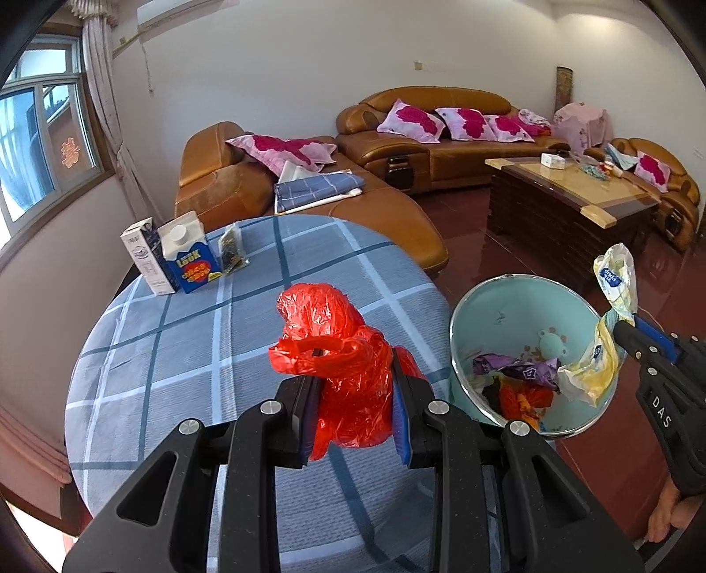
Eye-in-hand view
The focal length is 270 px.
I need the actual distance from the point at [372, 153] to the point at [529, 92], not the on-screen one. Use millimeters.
3013

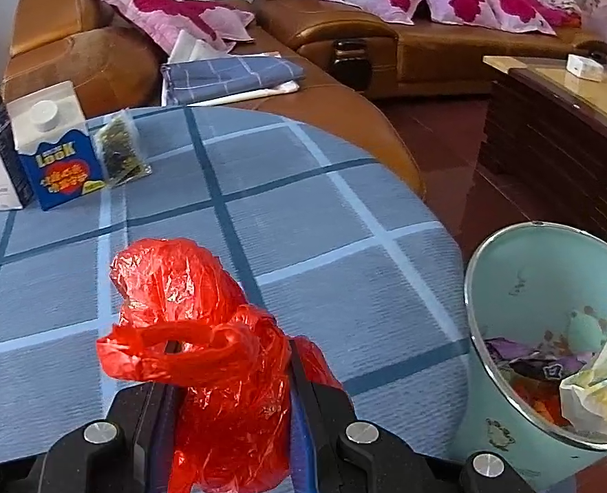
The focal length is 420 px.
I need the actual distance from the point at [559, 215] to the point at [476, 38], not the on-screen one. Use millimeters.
1128

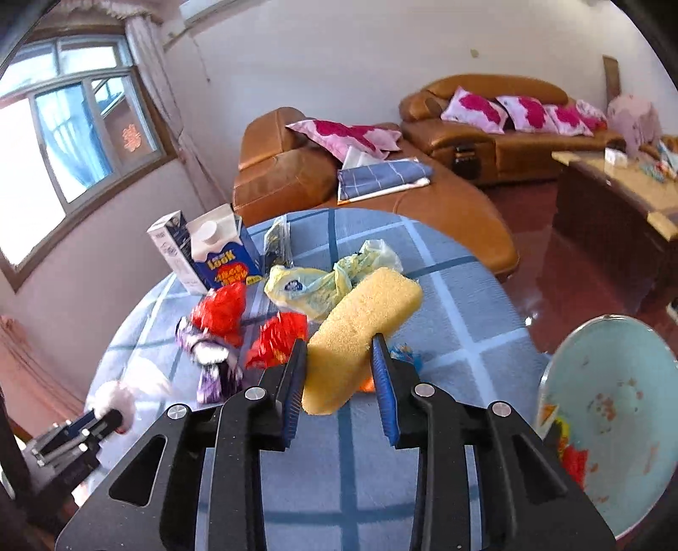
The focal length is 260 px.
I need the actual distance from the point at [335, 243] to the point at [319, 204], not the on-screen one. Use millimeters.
790

